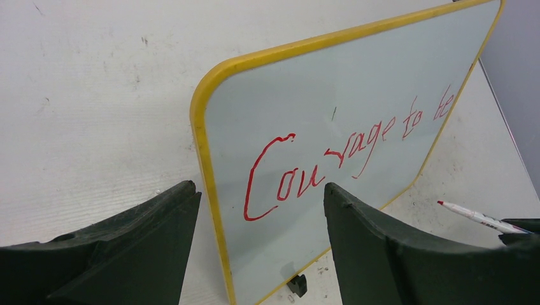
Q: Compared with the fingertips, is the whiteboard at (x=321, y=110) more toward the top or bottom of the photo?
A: top
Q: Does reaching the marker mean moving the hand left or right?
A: right
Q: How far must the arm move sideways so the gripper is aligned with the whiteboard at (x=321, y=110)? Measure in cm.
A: 4.0 to the right
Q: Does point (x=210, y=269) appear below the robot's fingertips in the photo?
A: yes
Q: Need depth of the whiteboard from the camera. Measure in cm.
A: 18.6
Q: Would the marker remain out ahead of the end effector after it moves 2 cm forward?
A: yes
